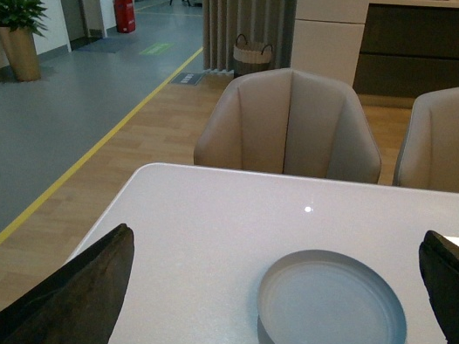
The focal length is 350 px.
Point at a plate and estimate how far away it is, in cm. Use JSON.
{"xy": [329, 311], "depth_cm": 48.7}
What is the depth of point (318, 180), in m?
0.81
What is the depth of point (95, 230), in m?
0.65
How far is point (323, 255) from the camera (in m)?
0.55
